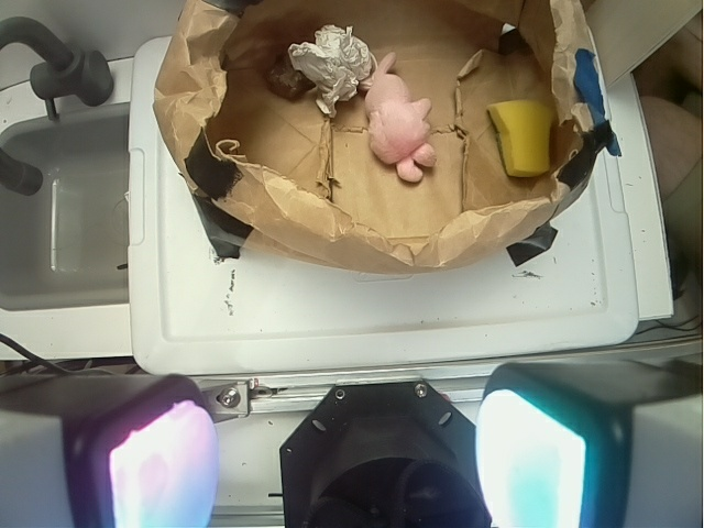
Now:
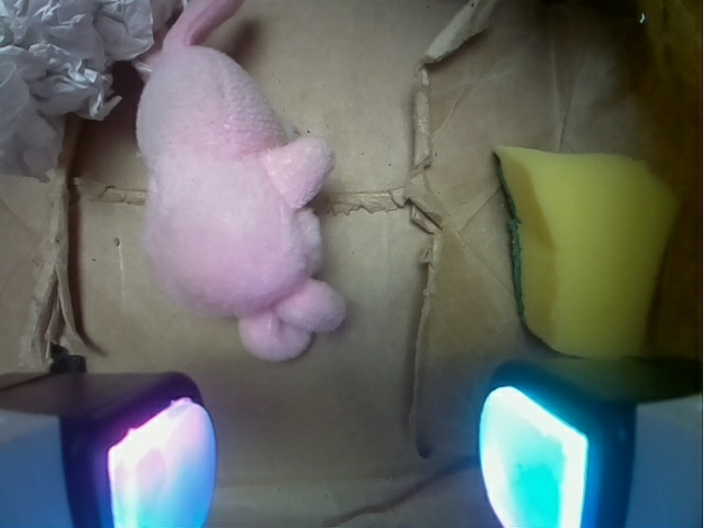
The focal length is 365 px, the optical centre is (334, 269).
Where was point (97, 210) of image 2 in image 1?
[338, 135]
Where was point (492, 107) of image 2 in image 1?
[485, 94]
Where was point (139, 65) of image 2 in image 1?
[362, 82]
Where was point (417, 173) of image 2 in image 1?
[458, 116]
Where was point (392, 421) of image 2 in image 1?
[455, 211]
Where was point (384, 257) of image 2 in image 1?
[447, 149]
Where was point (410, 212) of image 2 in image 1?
[456, 132]
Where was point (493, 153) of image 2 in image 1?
[486, 110]
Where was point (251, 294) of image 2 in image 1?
[410, 140]
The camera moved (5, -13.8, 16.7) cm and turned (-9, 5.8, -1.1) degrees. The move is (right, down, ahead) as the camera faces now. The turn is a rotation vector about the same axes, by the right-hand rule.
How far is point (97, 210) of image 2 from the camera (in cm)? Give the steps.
Same point in image 1: (338, 135)
Lens distortion: too large to triangulate
Depth by eye ≈ 10.6 cm
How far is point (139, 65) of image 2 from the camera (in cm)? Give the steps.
Same point in image 1: (362, 82)
Lens distortion: too large to triangulate
Depth by eye ≈ 9.0 cm
